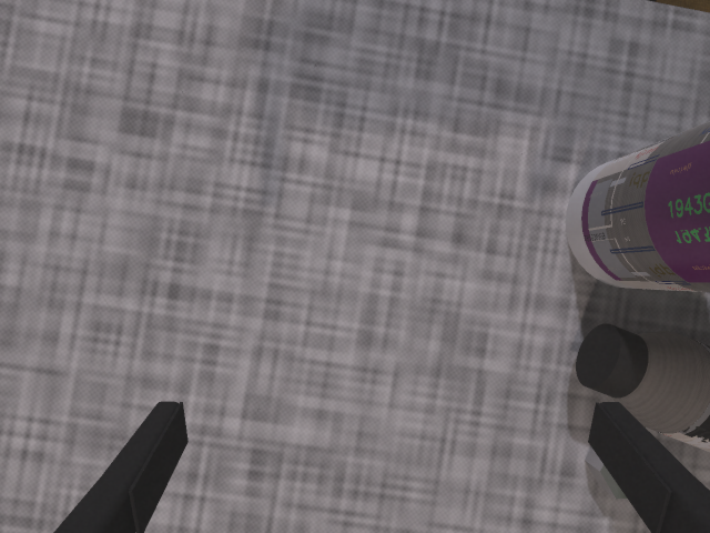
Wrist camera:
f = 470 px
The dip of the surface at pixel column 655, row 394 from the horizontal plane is 36 deg.
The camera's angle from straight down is 3 deg.
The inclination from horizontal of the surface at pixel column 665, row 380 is 27 deg.
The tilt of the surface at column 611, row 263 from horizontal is 90 deg.
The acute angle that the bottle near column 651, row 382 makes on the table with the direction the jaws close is 21 deg.
